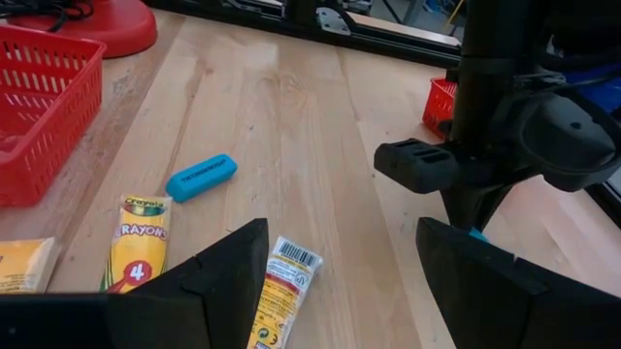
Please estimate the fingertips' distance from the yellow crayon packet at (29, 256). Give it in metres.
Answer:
Around 0.182 metres
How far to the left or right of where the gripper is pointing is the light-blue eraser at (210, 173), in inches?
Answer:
Left: 3.7 inches
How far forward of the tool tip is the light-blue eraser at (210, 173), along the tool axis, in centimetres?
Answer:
Around 14.8 centimetres
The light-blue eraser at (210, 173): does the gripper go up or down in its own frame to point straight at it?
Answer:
Down
